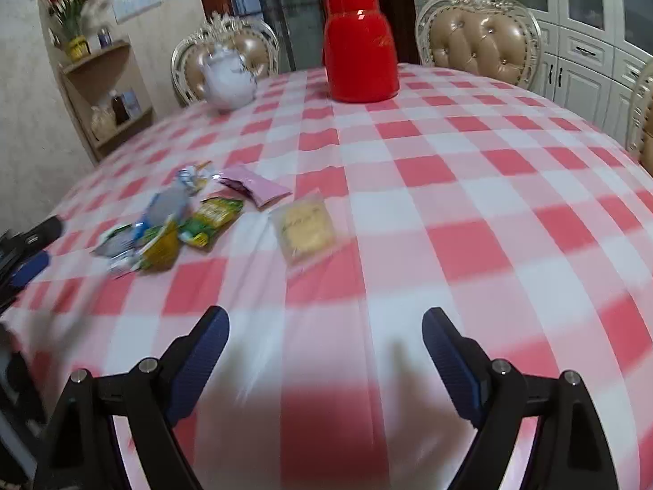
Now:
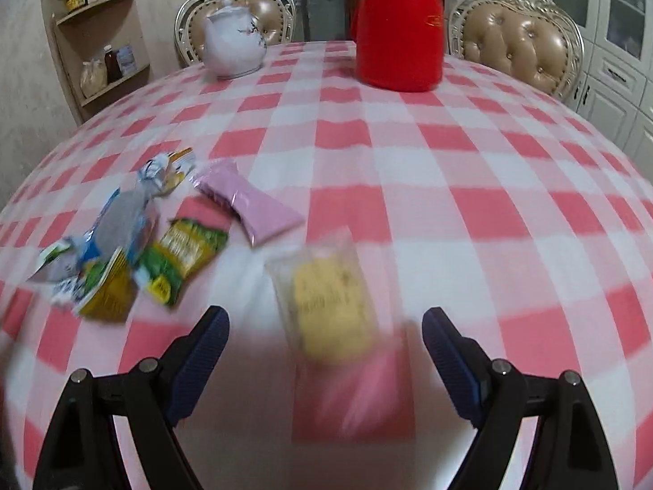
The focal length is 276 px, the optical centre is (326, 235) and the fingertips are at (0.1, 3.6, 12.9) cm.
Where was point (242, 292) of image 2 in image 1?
[252, 238]
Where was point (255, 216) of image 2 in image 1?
[260, 190]
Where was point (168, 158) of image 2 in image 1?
[195, 168]
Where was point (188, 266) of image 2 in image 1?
[218, 221]
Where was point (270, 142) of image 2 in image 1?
[267, 152]
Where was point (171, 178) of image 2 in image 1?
[198, 182]
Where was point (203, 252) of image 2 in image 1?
[228, 213]
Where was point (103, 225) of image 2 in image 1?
[154, 210]
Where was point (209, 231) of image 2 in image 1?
[231, 201]
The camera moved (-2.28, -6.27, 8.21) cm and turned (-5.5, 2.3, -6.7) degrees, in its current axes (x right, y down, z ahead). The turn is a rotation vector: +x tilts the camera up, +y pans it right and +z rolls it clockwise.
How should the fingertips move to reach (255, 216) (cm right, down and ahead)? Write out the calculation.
In image 1: (260, 190)
Lens distortion: small
With the camera's turn undone = (260, 190) rotated by (5.5, -2.3, 6.7) degrees = (254, 153)
Disparity in y = 153 − 216 = -63 px
Pixels from centre = 153 − 235 = -82 px
Depth = (focal length × move down − pixels from centre × move ahead) / disparity = (276 × (-6.27) − (-82) × 8.21) / (-63) = (-1730.52 − (-673.22)) / (-63) = -1057.3 / (-63) = 16.8 cm
Right of the camera ≈ -4.5 cm
Down from the camera ≈ -1.2 cm
From the fingertips = (right, down, depth) − fingertips = (-4.5, -1.2, 16.8) − (0.1, 3.6, 12.9) = (-4.6, -4.8, 3.9) cm
Between the fingers? no
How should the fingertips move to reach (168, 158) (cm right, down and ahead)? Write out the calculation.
In image 1: (195, 168)
Lens distortion: significant, but it mostly cancels in the depth
With the camera's turn undone = (195, 168) rotated by (5.5, -2.3, 6.7) degrees = (188, 121)
Disparity in y = 121 − 158 = -37 px
Pixels from centre = 121 − 235 = -114 px
Depth = (focal length × move down − pixels from centre × move ahead) / disparity = (276 × (-6.27) − (-114) × 8.21) / (-37) = (-1730.52 − (-935.94)) / (-37) = -794.58 / (-37) = 21.5 cm
Right of the camera ≈ -14.4 cm
Down from the camera ≈ -7.0 cm
From the fingertips = (right, down, depth) − fingertips = (-14.4, -7.0, 21.5) − (0.1, 3.6, 12.9) = (-14.5, -10.6, 8.6) cm
Between the fingers? no
